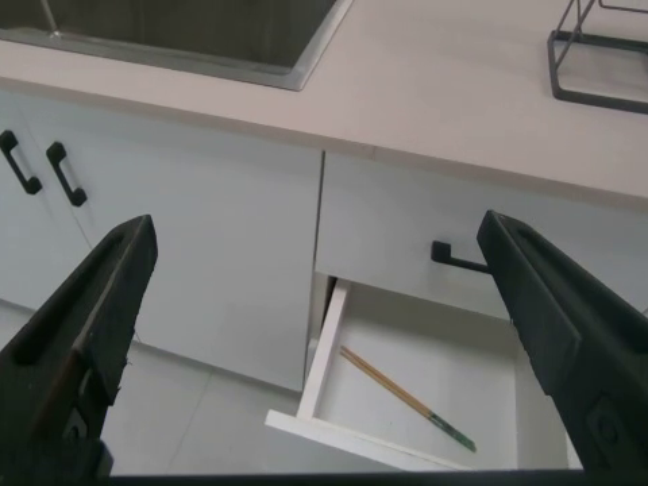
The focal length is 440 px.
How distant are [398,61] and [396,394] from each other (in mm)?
477

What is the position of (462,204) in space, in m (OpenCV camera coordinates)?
(0.137, -0.039, 0.459)

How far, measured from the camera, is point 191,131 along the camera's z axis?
1.502 ft

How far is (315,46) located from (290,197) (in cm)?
19.0

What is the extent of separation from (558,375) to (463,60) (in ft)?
1.753

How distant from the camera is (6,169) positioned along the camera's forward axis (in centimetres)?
59.3

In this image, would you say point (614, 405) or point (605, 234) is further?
point (605, 234)

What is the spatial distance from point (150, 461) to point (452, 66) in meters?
0.941

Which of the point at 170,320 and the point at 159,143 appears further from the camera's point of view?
the point at 170,320

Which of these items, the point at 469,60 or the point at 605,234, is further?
the point at 469,60

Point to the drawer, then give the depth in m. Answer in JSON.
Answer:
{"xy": [316, 365], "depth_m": 0.562}

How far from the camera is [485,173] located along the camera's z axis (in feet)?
1.345

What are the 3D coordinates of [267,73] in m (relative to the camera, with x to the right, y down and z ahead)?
(-0.063, -0.186, 0.482)

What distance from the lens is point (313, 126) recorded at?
0.423 metres

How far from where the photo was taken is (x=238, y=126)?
16.82 inches

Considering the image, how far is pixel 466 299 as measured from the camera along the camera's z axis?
1.883 ft

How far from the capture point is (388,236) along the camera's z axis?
20.50 inches

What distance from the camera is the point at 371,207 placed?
49.1cm
